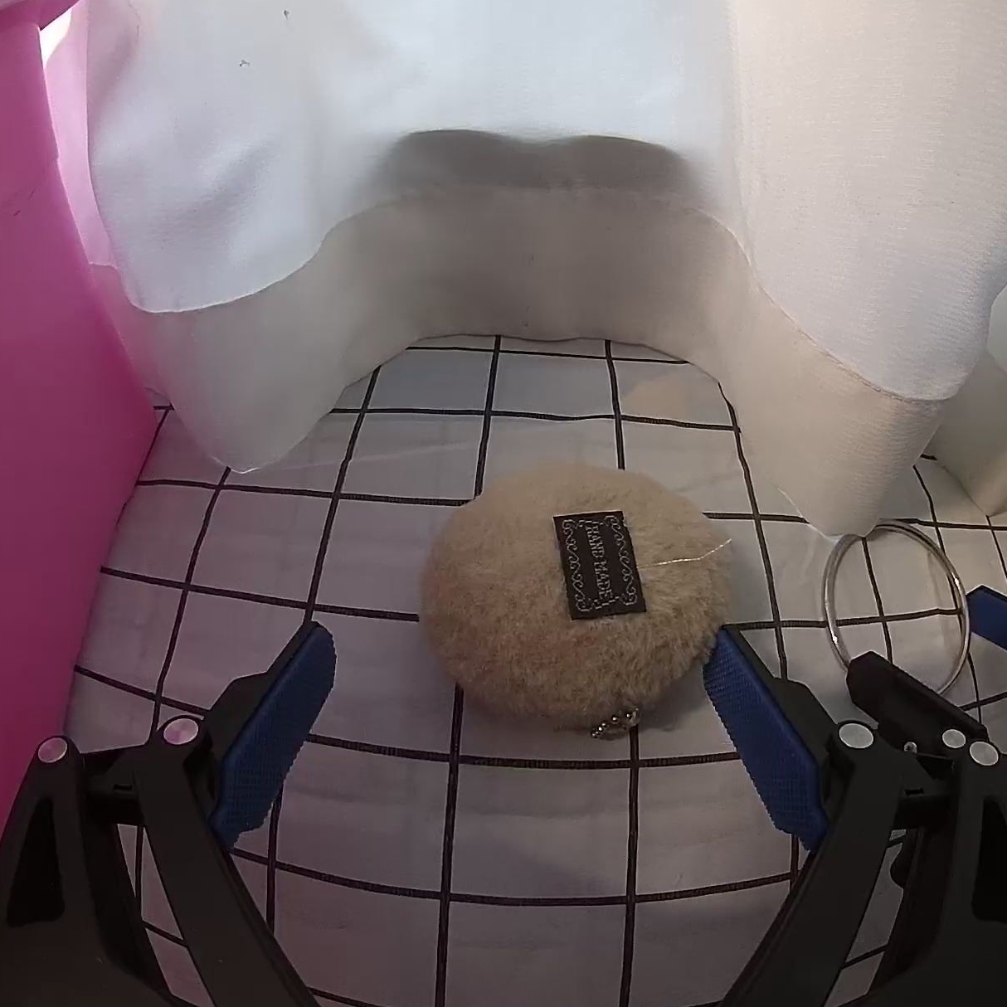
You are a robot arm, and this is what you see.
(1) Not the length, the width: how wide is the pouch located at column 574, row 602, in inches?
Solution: roughly 2.7 in
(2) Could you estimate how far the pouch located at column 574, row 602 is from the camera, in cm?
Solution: Somewhere near 10.1 cm.
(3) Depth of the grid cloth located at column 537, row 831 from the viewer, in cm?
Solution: 10.9 cm, roughly.
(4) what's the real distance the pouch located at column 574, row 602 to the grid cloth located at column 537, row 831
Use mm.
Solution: ~66 mm
